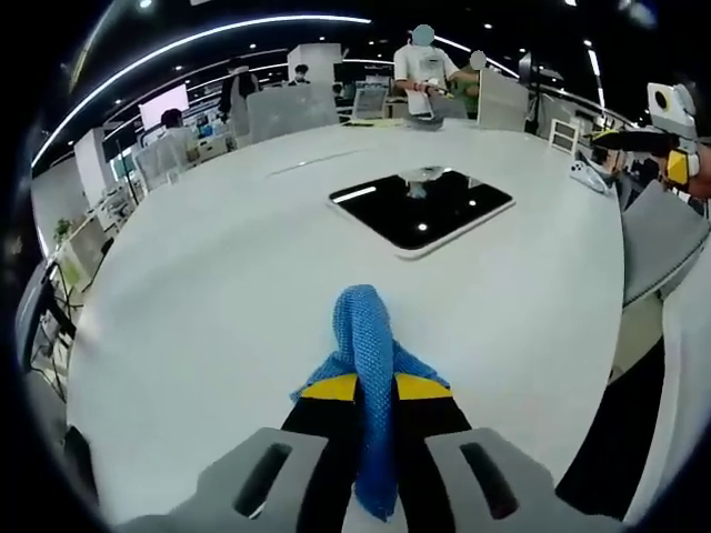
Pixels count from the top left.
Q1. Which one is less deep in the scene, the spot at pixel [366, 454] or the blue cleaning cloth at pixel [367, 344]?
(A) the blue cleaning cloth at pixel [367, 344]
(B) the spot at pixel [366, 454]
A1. (B)

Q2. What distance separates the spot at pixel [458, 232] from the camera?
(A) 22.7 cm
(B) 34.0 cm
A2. (A)

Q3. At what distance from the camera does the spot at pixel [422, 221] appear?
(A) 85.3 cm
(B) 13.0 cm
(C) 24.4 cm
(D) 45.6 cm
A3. (C)

